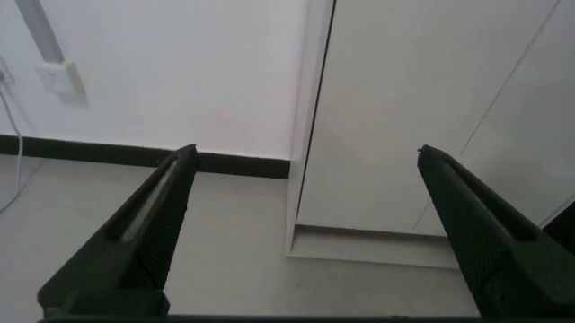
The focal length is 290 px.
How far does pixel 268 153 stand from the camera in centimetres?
57.1

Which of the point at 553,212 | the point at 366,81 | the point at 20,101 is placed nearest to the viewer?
the point at 366,81

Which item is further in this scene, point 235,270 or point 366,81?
point 235,270

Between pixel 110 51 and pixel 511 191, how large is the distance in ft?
1.980

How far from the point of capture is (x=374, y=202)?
38.7 cm

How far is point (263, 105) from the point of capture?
507 mm

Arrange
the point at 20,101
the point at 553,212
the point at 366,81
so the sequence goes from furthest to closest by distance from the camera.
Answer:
1. the point at 20,101
2. the point at 553,212
3. the point at 366,81

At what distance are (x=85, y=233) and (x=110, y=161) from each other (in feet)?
0.505

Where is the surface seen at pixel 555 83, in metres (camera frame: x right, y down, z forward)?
(0.256, -0.076, 0.274)

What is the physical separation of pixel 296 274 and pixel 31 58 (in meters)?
0.541

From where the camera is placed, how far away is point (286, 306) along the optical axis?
43.6cm

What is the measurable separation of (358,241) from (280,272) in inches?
5.65

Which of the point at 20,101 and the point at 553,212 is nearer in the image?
the point at 553,212

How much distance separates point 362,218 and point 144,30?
0.421m

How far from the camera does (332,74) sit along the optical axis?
10.57 inches

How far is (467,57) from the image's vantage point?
0.259 m

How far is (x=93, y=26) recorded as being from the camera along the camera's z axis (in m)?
0.431

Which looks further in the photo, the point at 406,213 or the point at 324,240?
the point at 324,240

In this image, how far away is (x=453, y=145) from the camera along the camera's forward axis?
32.4cm

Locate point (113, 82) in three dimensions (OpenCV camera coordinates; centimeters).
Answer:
(-28.5, -13.6, 48.4)

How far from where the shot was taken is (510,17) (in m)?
0.238

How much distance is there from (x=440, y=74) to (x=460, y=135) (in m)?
0.084

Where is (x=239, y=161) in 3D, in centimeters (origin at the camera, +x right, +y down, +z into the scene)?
(-9.1, -0.7, 57.6)
